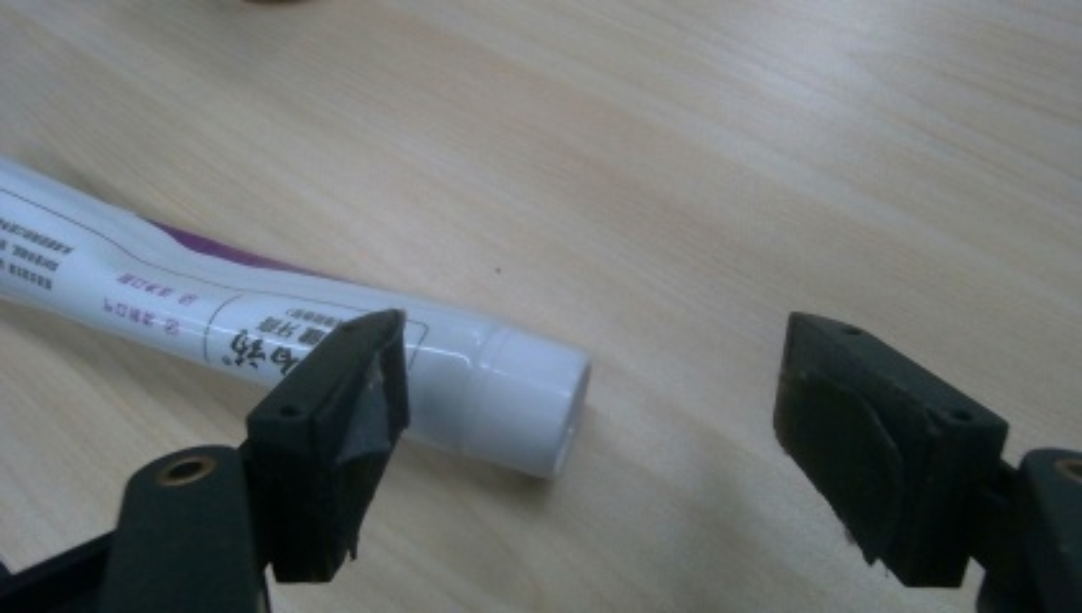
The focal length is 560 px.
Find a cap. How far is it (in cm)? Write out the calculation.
Pixel: (532, 374)
Edge pixels: (504, 464), (545, 340)
Size in pixels = √((545 − 504)² + (464 − 340)²) = 131 px
Real size ≈ 2.6 cm
Depth = focal length × real size ÷ size in pixels = 560 × 2.6 ÷ 131 = 11.1 cm
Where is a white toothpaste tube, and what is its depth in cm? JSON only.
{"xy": [205, 300], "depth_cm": 11.8}
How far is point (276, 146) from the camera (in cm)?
17.9
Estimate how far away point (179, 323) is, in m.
0.115
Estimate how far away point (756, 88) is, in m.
0.179
